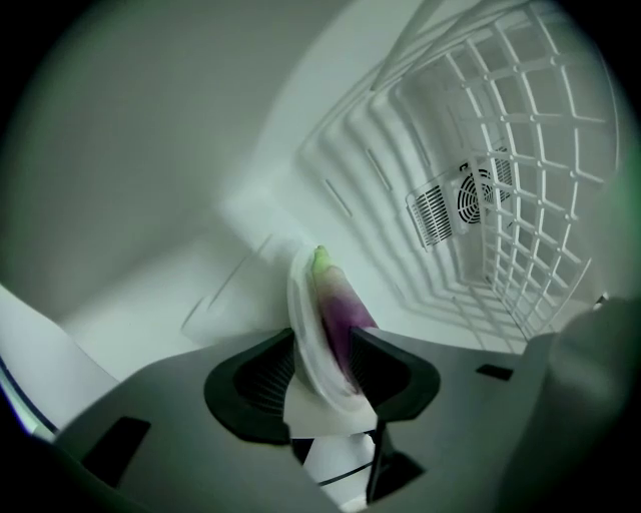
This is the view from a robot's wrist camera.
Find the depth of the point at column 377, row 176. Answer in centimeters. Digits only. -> 16.5
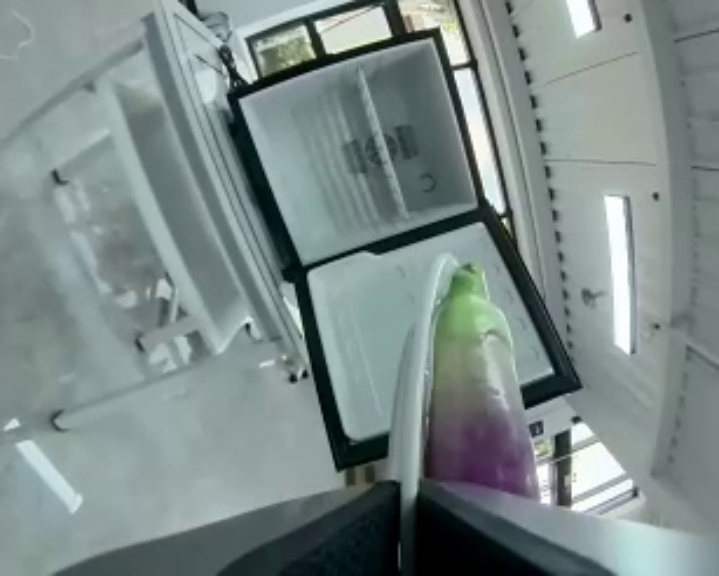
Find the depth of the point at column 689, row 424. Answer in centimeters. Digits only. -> 201.1
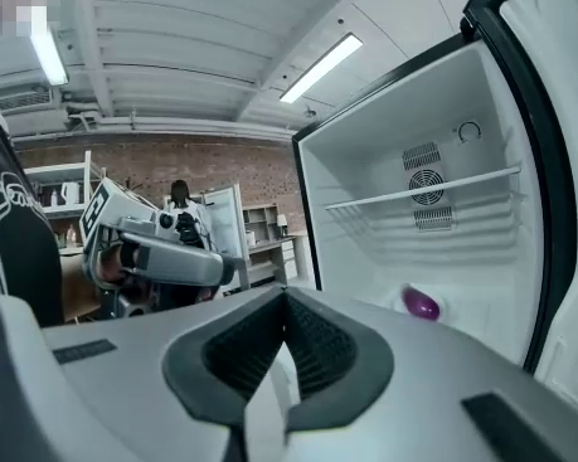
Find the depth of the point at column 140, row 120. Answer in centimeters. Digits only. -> 184.5
